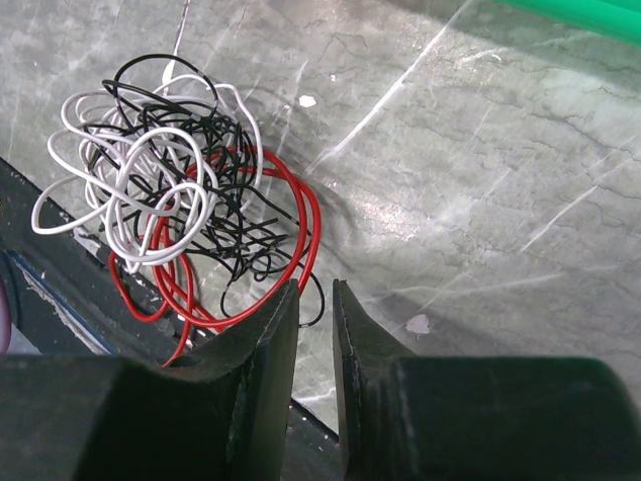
Camera-to-spot at pixel (441, 142) range in mm? Tell me briefly.
Answer: Maybe 148 mm.
Between the spot at pixel (379, 263) and the spot at pixel (72, 24), which is at greater depth? Answer in a sentence.
Answer: The spot at pixel (72, 24), it's more distant.
How far does the camera sit from the spot at pixel (384, 246) in mm? Tell me briefly.
Answer: Around 165 mm.
What is the direct line distance between the spot at pixel (72, 24) and the spot at pixel (318, 183) in mm? Answer in a sentence.
Answer: That's roughly 196 mm.
